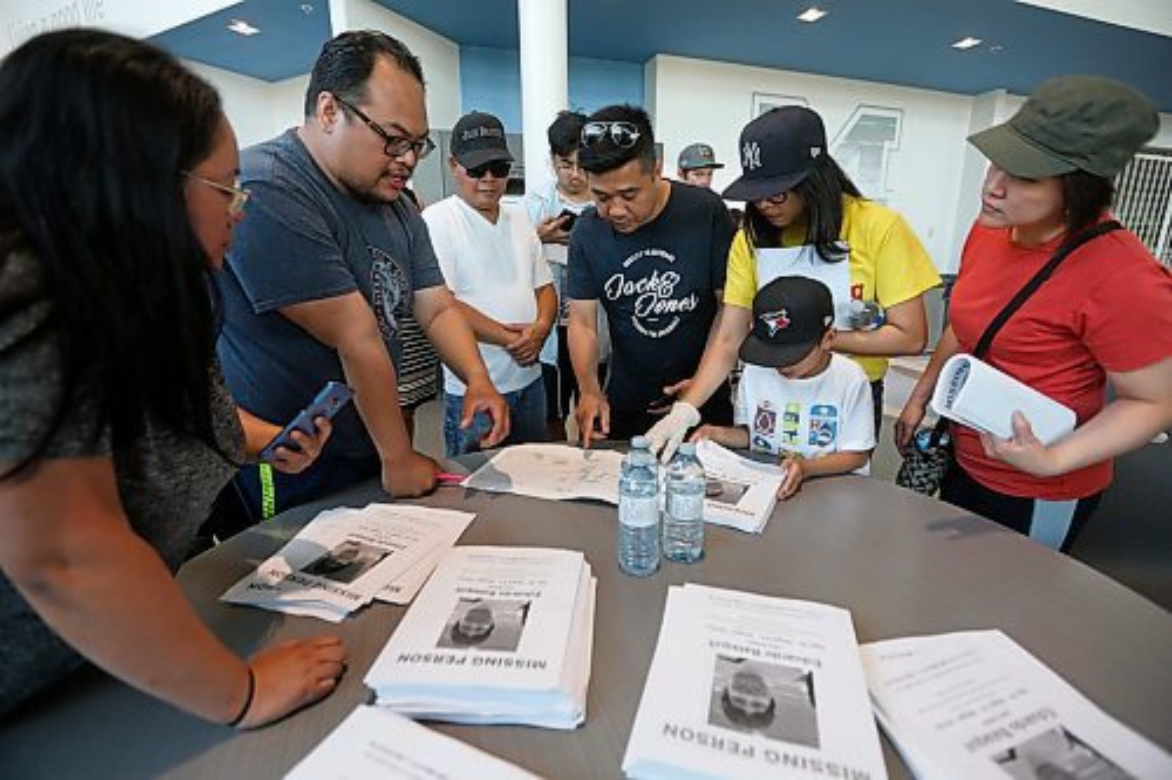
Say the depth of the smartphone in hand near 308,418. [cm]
The depth is 101.5 cm.

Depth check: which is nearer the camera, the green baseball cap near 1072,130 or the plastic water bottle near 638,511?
The plastic water bottle is nearer the lens.

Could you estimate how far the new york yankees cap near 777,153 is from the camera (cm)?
Looks like 139.2 cm.

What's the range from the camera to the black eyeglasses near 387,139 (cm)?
Looks like 116.1 cm.

